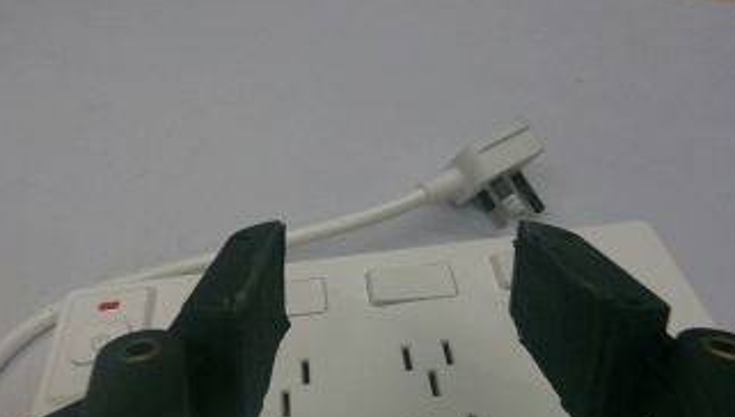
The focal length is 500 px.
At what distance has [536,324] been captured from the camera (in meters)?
0.091

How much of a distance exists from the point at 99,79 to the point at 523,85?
25.3 cm

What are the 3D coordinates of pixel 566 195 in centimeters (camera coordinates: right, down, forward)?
(9.1, -0.6, 23.1)

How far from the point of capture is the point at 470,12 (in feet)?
1.133

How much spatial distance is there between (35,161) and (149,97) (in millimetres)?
70

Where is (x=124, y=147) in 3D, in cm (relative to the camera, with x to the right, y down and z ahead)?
(-12.8, -3.2, 25.9)

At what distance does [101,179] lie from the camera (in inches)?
9.55

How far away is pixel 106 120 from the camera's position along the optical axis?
0.275m

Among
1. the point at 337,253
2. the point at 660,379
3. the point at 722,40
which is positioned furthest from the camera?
the point at 722,40

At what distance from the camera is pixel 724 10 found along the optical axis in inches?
13.40

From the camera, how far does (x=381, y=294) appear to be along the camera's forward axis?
16.6cm

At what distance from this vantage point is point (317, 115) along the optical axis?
27.3cm

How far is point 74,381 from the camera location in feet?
0.482

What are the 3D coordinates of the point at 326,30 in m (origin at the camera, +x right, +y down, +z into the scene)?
(-0.027, -0.117, 0.333)

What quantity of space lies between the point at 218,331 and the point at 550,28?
32.3 centimetres

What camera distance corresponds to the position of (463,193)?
0.210 metres

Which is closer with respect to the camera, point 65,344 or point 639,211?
point 65,344

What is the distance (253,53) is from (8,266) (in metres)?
0.183

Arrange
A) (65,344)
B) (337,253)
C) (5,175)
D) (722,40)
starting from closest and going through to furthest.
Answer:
(65,344)
(337,253)
(5,175)
(722,40)

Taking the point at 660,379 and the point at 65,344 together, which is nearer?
the point at 660,379

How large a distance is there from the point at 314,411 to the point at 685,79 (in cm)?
28.0

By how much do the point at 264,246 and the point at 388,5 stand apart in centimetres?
30.5

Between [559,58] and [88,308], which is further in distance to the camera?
[559,58]
